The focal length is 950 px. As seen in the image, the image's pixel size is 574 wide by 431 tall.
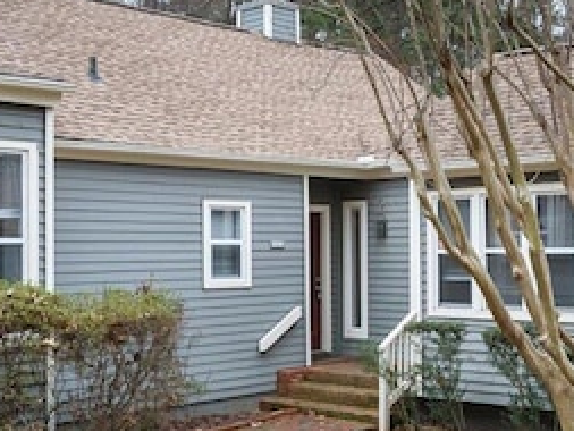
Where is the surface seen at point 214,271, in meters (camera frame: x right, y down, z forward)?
(-0.89, 0.70, 11.92)

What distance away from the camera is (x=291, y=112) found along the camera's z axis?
45.9ft

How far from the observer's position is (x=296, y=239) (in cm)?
1269

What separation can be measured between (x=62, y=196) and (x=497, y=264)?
4935mm

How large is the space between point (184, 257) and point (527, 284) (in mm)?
6315

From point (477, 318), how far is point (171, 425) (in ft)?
12.1

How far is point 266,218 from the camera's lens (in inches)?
488

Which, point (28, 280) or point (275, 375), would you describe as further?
point (275, 375)

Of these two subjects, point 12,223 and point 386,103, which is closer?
point 12,223

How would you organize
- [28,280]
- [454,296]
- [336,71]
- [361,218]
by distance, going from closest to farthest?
[28,280]
[454,296]
[361,218]
[336,71]

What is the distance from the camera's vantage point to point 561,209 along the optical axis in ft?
33.6

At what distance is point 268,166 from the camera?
40.3 feet

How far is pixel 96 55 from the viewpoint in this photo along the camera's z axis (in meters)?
13.1

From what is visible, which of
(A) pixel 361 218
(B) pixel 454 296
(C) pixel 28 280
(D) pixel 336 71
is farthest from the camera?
(D) pixel 336 71

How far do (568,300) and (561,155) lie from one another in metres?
4.57

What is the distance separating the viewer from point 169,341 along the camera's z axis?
9.34 metres

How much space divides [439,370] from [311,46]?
8628 mm

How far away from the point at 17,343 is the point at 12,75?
254 centimetres

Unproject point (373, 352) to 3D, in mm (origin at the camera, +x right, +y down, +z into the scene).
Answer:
(1084, 1716, 11752)

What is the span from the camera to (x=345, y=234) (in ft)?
44.1

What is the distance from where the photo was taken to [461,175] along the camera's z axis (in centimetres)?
1104

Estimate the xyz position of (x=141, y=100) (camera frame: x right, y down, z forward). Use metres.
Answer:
(-1.82, -1.44, 12.22)

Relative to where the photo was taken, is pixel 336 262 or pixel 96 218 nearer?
pixel 96 218
